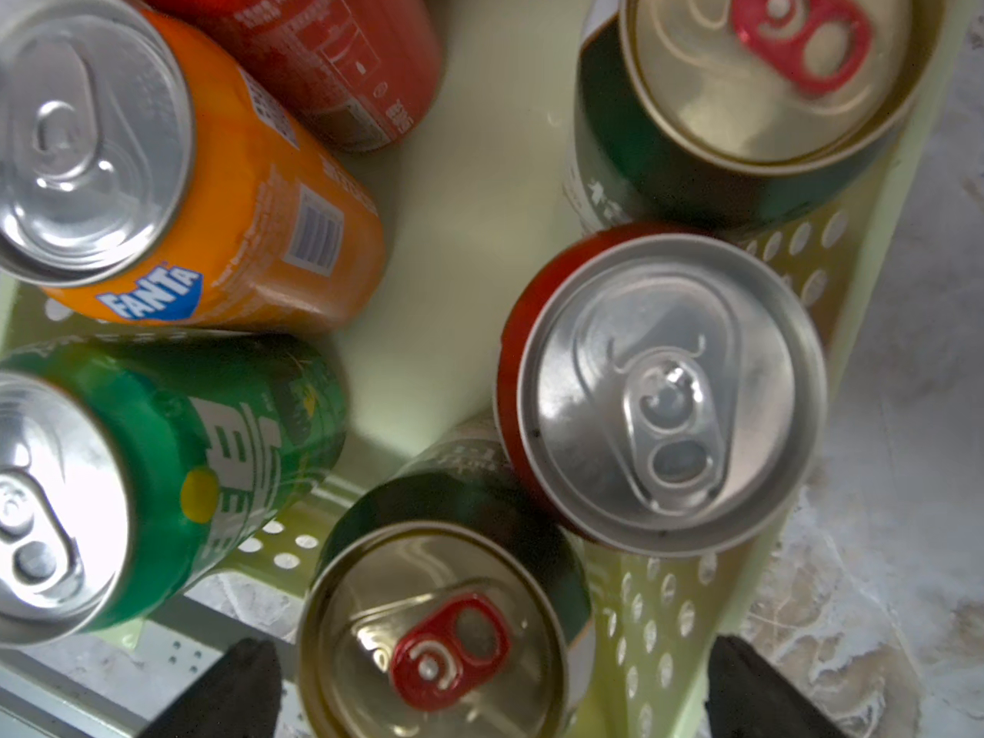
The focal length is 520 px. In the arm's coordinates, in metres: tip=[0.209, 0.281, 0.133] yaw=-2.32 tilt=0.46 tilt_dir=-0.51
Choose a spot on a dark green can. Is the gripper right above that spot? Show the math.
Dark green can: pixel (436, 662)
Spot straight below the gripper: (499, 652)
Offset right in the image ≈ -0.012 m
Offset up in the image ≈ -0.002 m
Image right, in the arm's axes = (cos(yaw), sin(yaw)) = (cos(-2.32), sin(-2.32)) = (-0.681, -0.732)
Image up, in the arm's axes = (-sin(yaw), cos(yaw)) = (0.732, -0.681)
Move = offset right × image right + offset up × image up = -0.012 × (-0.681, -0.732) + (-0.002) × (0.732, -0.681) = (0.007, 0.010) m
Target = tip + move = (0.209, 0.281) + (0.007, 0.010) = (0.216, 0.291) m
Length of the move = √(0.007² + 0.010²) = 0.012 m
Lined up (within 0.02 m)? 0.012 < 0.02, so yes
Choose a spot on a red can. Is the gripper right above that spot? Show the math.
Red can: pixel (668, 389)
Spot straight below the gripper: (499, 652)
Offset right in the image ≈ 0.031 m
Offset up in the image ≈ 0.048 m
Image right, in the arm's axes = (cos(yaw), sin(yaw)) = (cos(-2.32), sin(-2.32)) = (-0.681, -0.732)
Image up, in the arm's axes = (-sin(yaw), cos(yaw)) = (0.732, -0.681)
Move = offset right × image right + offset up × image up = 0.031 × (-0.681, -0.732) + 0.048 × (0.732, -0.681) = (0.014, -0.055) m
Target = tip + move = (0.209, 0.281) + (0.014, -0.055) = (0.223, 0.226) m
Length of the move = √(0.014² + (-0.055)²) = 0.057 m
Lined up (within 0.02 m)? 0.057 ≥ 0.02, so no
